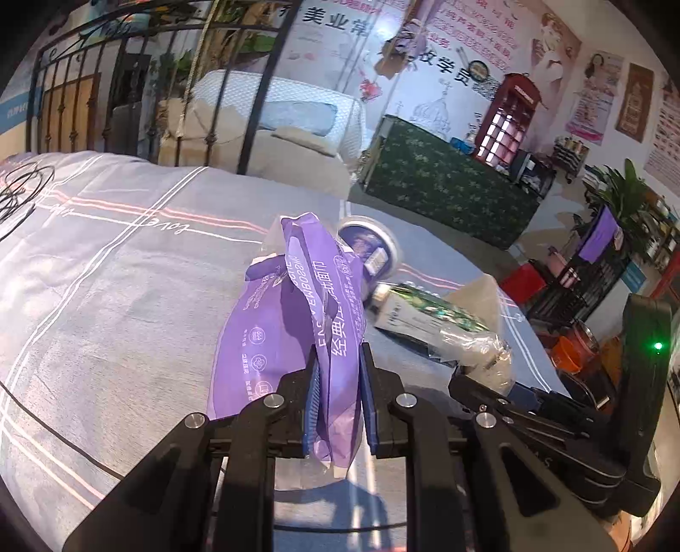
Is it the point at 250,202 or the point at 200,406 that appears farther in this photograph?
the point at 250,202

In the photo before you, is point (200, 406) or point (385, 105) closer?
point (200, 406)

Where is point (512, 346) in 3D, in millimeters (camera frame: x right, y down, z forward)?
(268, 95, 340)

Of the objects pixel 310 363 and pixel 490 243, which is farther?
pixel 490 243

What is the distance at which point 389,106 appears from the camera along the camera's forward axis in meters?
1.96

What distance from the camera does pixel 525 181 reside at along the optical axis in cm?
212.2

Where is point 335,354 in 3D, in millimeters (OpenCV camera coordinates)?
(-3, 29, 106)

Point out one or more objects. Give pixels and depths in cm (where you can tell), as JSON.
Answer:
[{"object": "crumpled purple plastic wrapper", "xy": [272, 323], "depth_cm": 13.0}, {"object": "green-covered counter", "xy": [446, 187], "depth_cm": 208.3}, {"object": "grey striped bedspread", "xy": [106, 272]}]

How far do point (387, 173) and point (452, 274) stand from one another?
183.7cm

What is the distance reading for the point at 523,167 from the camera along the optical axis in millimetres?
2023

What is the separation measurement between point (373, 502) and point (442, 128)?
2.77m

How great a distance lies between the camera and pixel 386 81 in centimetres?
179.5

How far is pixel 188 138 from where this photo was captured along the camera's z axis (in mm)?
1024

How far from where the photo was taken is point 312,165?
3.835 feet

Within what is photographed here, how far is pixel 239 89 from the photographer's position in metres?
1.22

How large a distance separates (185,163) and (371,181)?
1.49 m

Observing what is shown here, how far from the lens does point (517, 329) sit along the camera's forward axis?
381 mm

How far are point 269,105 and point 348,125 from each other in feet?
1.74
